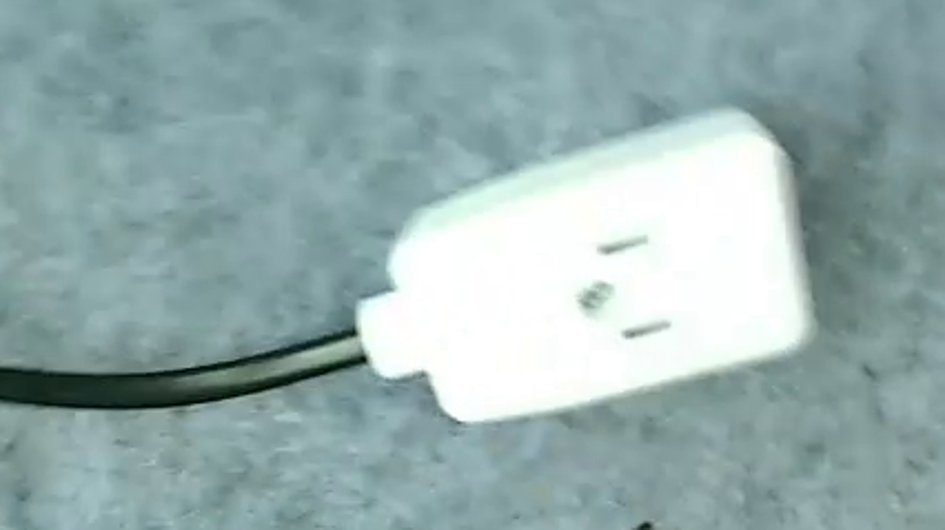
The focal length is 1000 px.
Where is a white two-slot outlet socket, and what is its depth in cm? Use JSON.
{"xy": [595, 273], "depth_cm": 13.2}
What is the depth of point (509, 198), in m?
0.129
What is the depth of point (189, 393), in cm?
14.4
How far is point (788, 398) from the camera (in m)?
0.153
